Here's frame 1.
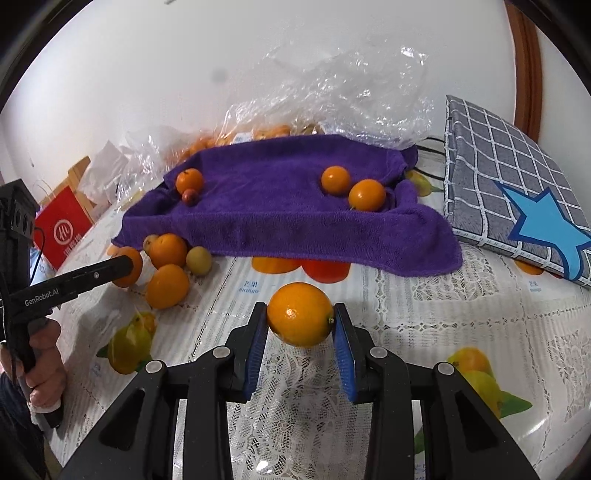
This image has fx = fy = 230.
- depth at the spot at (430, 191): 23.3 cm
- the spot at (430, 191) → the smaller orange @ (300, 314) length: 22.6 cm
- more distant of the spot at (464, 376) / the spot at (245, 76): the spot at (245, 76)
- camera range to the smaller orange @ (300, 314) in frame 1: 10.4 cm
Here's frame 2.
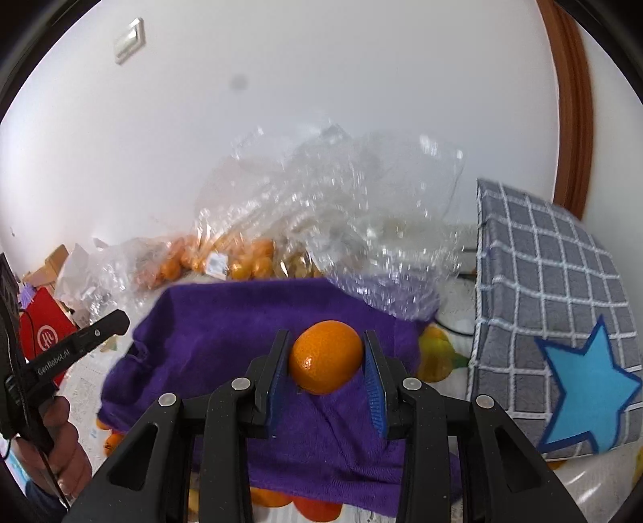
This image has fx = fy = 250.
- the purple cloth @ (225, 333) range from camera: 27.6 cm
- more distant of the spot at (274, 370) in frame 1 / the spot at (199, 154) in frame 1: the spot at (199, 154) in frame 1
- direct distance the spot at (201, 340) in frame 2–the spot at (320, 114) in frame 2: 35.9 cm
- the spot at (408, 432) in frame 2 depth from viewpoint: 6.0 cm
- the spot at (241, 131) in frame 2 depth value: 34.2 cm
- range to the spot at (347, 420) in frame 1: 9.3 cm
